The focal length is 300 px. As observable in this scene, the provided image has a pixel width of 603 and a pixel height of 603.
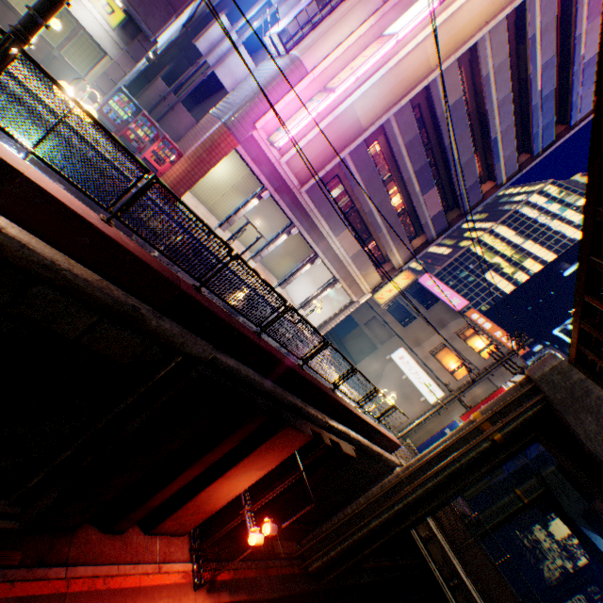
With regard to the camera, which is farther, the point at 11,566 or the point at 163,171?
the point at 163,171

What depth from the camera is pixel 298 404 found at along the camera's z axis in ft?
32.4

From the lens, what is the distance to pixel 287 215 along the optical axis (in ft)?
58.3

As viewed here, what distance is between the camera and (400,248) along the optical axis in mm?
22266

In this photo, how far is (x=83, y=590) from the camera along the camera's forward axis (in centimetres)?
754

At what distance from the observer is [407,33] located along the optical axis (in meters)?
13.2

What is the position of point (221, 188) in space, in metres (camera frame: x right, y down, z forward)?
(-6.00, -8.49, 22.73)

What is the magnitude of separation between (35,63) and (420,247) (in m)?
23.1

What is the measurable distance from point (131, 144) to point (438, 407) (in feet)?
66.9

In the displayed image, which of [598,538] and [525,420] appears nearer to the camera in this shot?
[525,420]

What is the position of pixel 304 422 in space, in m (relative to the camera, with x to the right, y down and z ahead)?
(0.11, 4.14, 10.30)

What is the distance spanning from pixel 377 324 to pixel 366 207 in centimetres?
1790

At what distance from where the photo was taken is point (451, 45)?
15766mm

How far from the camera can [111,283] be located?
5.89m

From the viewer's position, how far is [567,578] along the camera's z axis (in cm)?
5512

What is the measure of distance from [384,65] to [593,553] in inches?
1665

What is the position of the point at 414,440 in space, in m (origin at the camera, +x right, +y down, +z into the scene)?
(9.56, 11.80, 25.59)

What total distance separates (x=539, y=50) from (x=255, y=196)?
18.6 m

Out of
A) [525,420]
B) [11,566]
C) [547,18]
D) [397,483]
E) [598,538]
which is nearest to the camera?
[11,566]

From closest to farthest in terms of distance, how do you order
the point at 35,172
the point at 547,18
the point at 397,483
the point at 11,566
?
the point at 35,172 < the point at 11,566 < the point at 397,483 < the point at 547,18

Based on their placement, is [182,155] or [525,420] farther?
[182,155]

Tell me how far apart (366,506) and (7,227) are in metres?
16.8

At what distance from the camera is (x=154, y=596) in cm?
868
